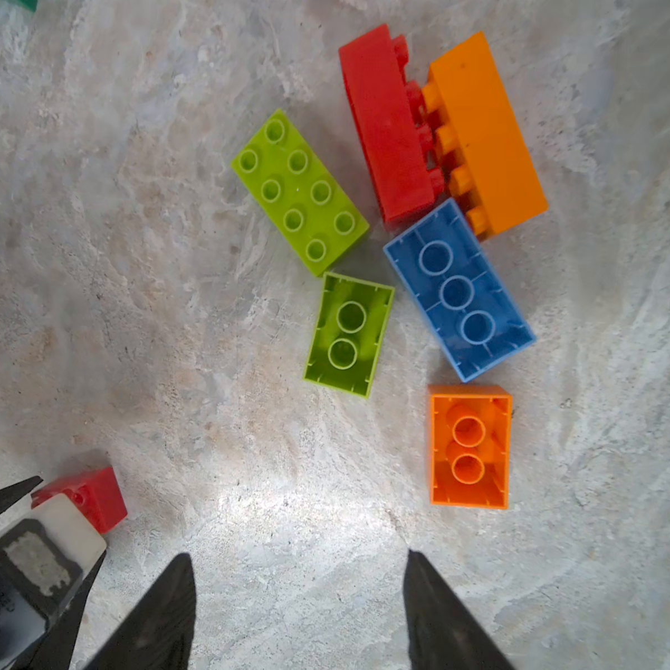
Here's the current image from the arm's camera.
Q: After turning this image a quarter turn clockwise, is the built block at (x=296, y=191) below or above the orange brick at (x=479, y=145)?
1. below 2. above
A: 2
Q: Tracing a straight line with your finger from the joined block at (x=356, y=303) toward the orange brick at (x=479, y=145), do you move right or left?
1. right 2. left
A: 1
